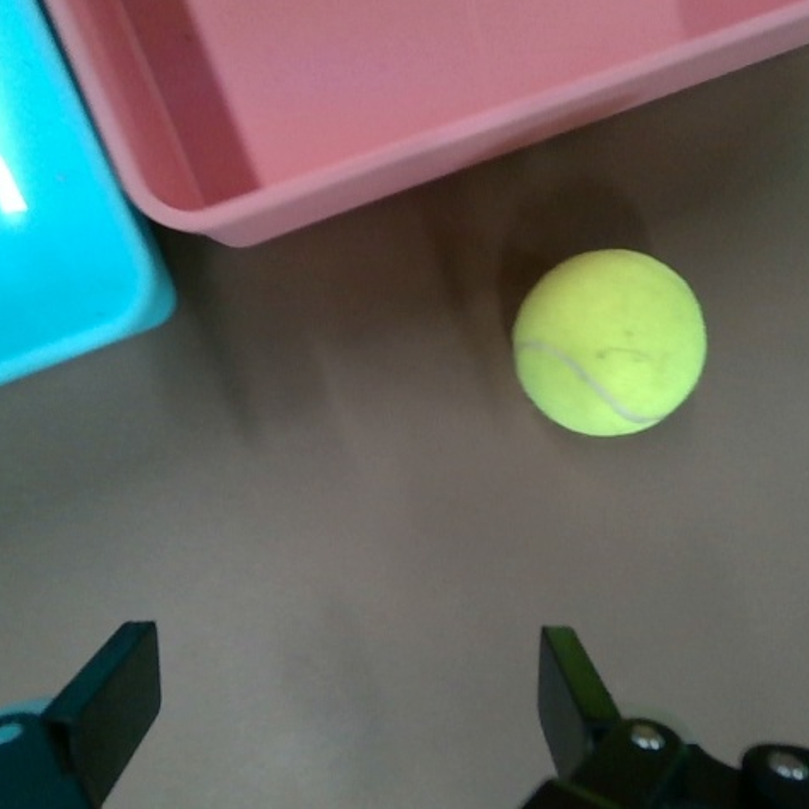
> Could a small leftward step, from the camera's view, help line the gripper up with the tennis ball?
no
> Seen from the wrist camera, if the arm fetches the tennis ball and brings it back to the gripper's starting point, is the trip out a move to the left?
no
